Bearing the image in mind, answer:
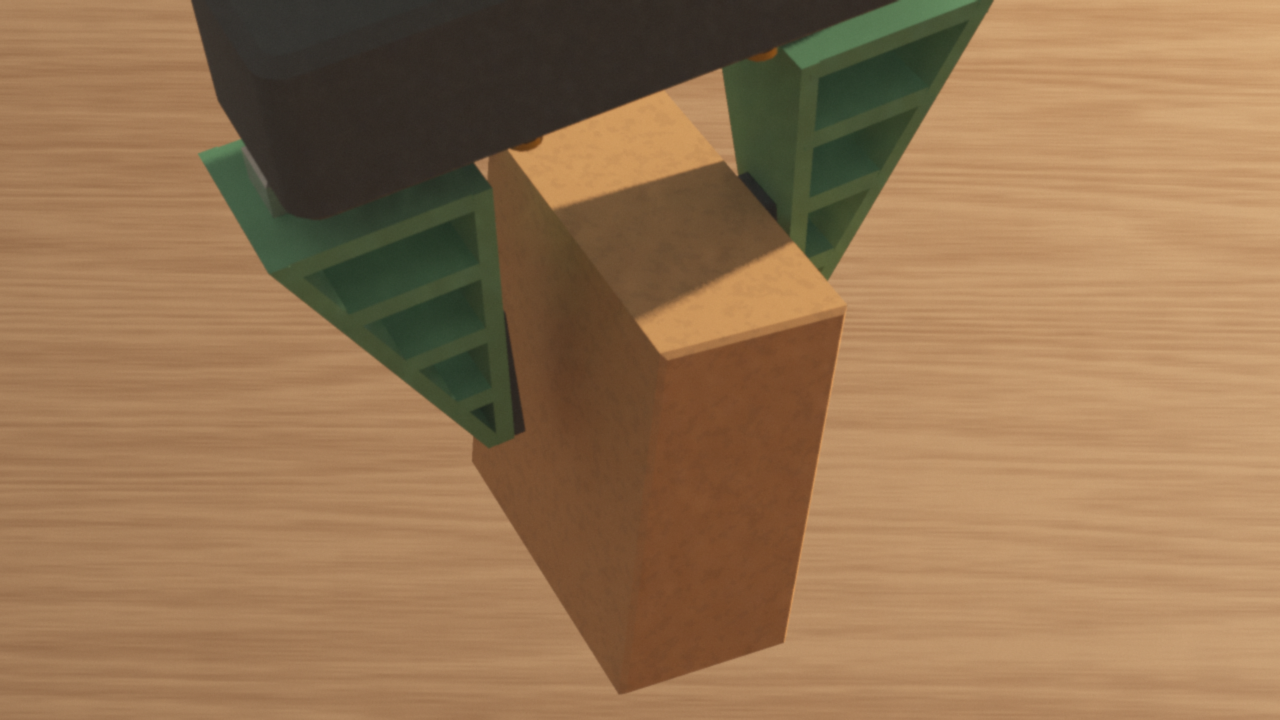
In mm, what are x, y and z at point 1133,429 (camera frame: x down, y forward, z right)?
(16, 553, 116)

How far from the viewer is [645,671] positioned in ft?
1.155

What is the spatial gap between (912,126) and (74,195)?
0.323 m

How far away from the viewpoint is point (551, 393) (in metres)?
0.350

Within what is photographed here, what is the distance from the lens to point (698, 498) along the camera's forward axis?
1.089 feet

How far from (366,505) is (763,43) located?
26.1cm

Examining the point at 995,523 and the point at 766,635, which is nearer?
the point at 766,635

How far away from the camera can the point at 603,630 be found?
35.3 centimetres

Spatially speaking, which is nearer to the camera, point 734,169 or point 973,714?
point 973,714

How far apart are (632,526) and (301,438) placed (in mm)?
230

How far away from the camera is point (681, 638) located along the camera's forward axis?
0.351 metres

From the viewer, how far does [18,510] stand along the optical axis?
0.536 meters

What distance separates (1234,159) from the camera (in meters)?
0.608

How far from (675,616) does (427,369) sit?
54 mm

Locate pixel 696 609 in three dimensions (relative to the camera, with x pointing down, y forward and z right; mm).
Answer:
(37, 348, 8)

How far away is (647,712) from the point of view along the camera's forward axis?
50.4 centimetres

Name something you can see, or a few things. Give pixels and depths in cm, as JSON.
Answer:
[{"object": "box", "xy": [658, 390], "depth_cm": 31.4}]

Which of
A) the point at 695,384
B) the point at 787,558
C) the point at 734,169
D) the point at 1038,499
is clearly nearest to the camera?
the point at 695,384
